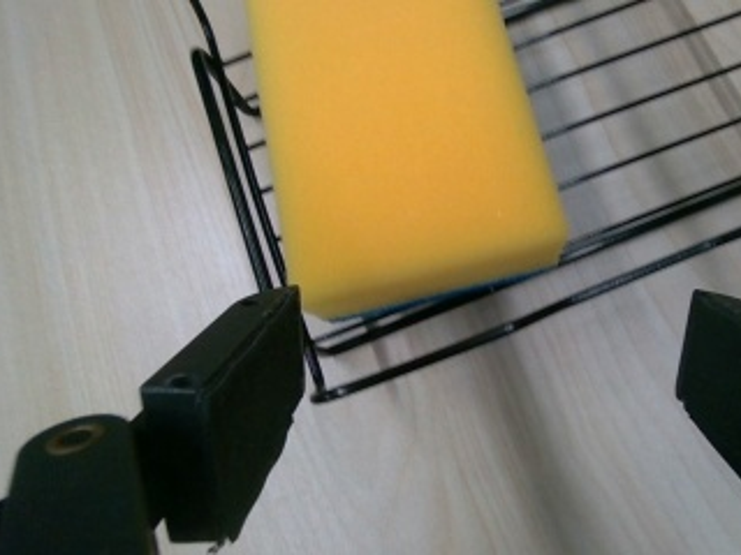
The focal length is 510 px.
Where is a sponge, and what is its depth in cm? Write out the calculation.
Location: (399, 139)
Edges: (271, 164), (534, 122)
Apparent size = √((534 − 271)² + (164 − 122)²) = 266 px
Real size ≈ 7.0 cm
Distance = focal length × real size ÷ apparent size = 510 × 7.0 ÷ 266 = 13.4 cm
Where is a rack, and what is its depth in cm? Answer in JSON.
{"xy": [691, 139], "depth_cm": 19.4}
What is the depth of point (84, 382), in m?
0.188
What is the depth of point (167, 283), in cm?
19.5
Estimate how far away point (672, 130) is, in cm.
19.5
